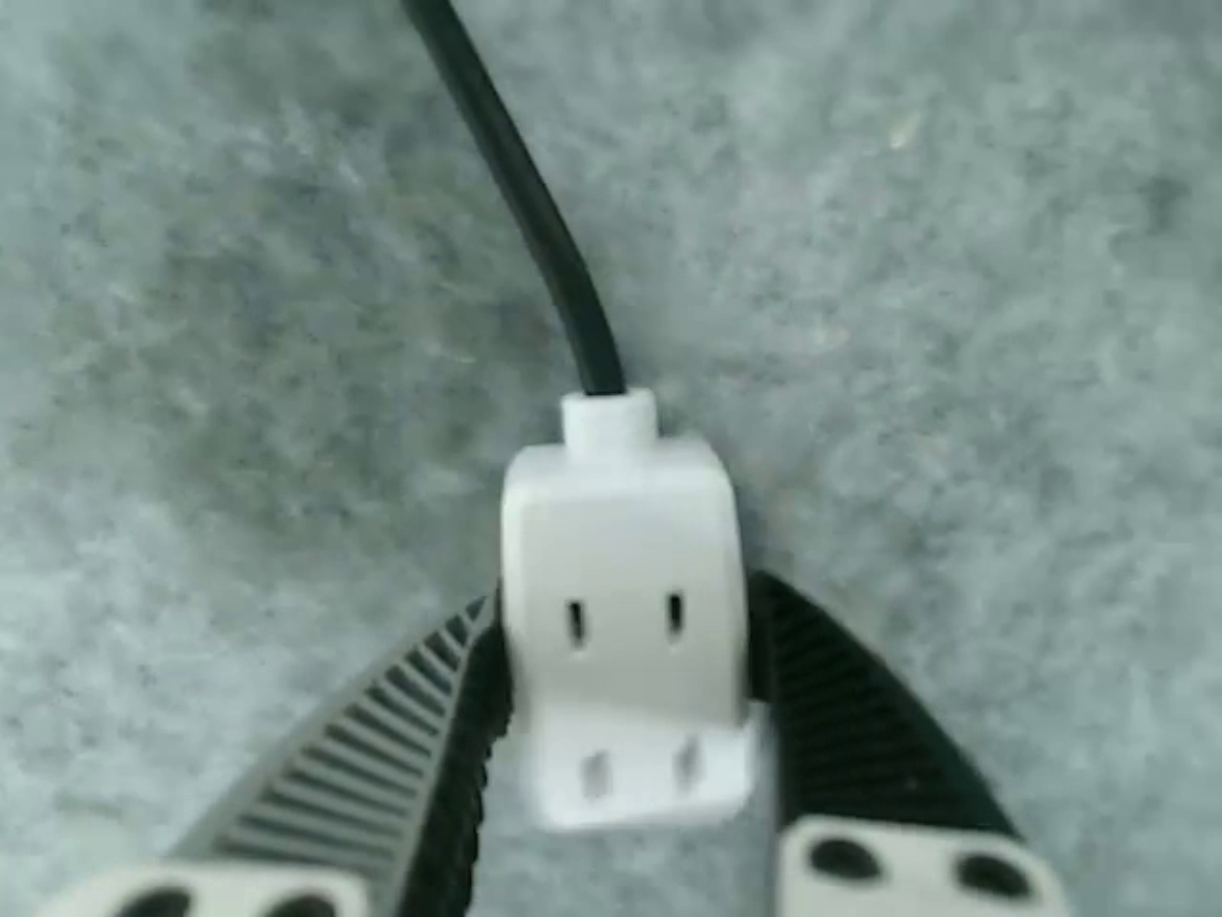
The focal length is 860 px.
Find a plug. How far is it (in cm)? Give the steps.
Location: (621, 553)
Endpoints: (606, 395), (643, 823)
Apparent size = √((643 - 606)² + (823 - 395)²) = 430 px
Real size ≈ 5.7 cm
Depth = focal length · real size / apparent size = 860 · 5.7 / 430 = 11.4 cm
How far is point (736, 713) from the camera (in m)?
0.112
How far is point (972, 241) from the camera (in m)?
0.109
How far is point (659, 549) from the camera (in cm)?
10.8
